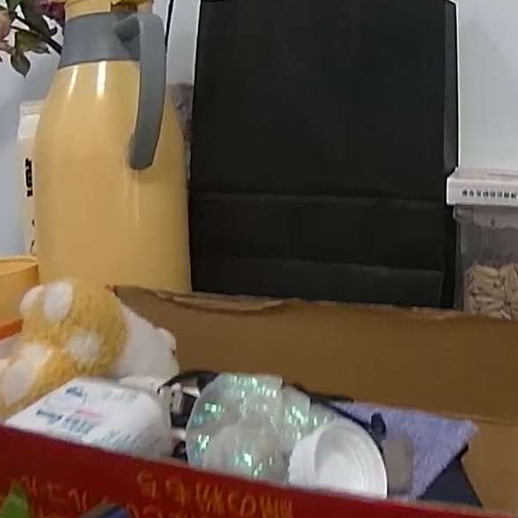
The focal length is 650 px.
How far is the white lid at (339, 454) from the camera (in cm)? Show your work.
Physical span: about 3.6 cm
Edge pixels: (293, 448), (383, 461)
Span in the image = sqrt((383 - 293)^2 + (461 - 448)^2) = 91 px
Depth = focal length * physical span / span in the image = 650 * 3.6 / 91 = 25.7 cm
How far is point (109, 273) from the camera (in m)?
0.506
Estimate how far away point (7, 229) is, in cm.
83.6
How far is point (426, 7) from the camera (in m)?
0.503
